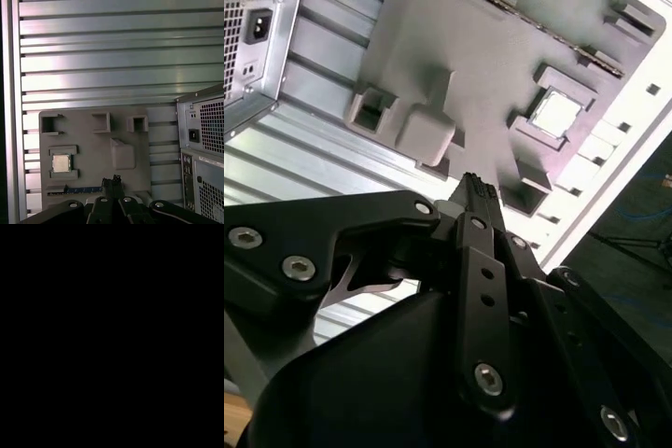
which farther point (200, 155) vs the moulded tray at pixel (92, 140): The moulded tray at pixel (92, 140).
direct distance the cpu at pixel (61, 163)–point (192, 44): 37 cm.
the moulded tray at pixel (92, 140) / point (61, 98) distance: 11 cm.
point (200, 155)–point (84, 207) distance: 25 cm.
